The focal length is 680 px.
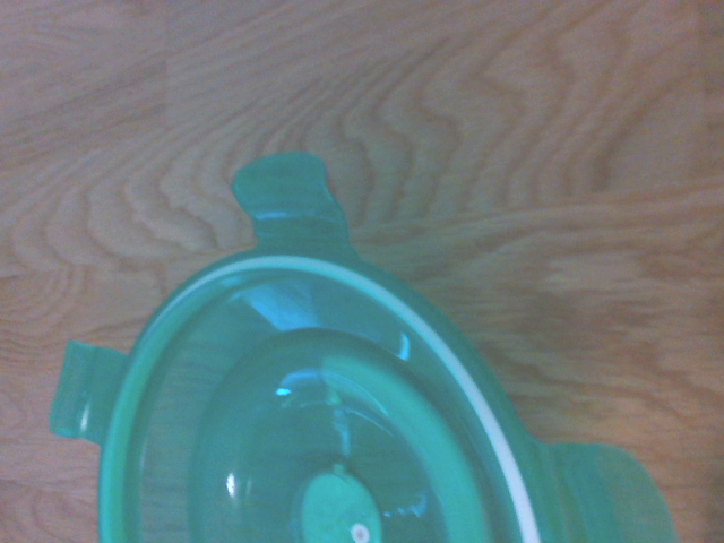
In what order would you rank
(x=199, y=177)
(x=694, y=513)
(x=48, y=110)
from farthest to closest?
(x=48, y=110)
(x=199, y=177)
(x=694, y=513)

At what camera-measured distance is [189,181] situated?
0.285m

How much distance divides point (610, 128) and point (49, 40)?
300mm

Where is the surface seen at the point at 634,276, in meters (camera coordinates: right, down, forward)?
(0.068, 0.003, 0.174)

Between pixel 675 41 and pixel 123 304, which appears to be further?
pixel 123 304

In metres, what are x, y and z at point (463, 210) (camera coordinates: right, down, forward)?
(0.030, -0.016, 0.205)

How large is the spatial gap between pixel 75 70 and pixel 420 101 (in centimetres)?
20.8

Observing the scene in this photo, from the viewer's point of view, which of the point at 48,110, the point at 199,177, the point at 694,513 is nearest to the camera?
the point at 694,513

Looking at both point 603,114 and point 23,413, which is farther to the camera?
point 23,413

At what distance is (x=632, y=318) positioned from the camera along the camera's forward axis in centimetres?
17.3

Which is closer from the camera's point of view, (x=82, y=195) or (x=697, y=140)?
(x=697, y=140)

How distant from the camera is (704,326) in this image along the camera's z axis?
16.3 centimetres

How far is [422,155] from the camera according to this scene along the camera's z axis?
0.215 metres

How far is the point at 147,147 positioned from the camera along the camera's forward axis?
0.995 ft

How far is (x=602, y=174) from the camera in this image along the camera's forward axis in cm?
18.1

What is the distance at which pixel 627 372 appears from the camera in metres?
0.173

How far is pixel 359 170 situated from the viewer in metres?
0.230

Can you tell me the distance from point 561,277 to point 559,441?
4.4cm

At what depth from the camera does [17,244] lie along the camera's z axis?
14.54 inches

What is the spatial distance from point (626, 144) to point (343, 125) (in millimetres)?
96

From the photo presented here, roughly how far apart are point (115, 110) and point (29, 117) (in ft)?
0.259

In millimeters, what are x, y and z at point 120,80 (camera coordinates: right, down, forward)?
(-112, -85, 318)
